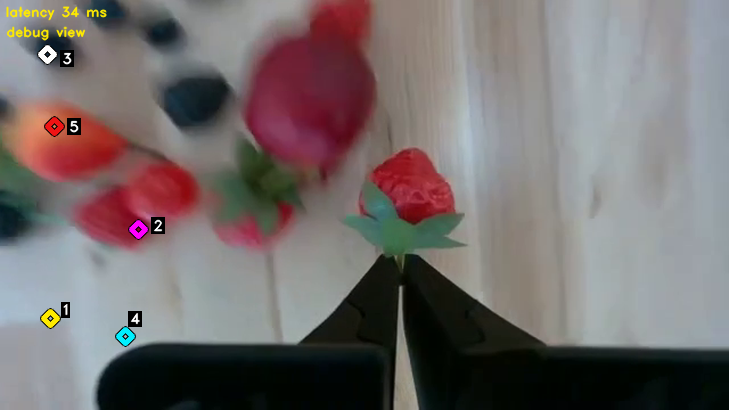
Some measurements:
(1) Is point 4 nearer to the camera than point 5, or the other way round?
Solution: point 5
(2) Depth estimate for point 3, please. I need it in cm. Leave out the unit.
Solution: 15.1
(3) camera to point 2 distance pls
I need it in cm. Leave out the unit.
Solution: 15.0
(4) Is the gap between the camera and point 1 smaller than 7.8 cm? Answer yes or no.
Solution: no
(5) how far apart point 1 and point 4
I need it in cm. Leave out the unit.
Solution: 3.5
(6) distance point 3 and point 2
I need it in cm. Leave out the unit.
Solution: 8.1
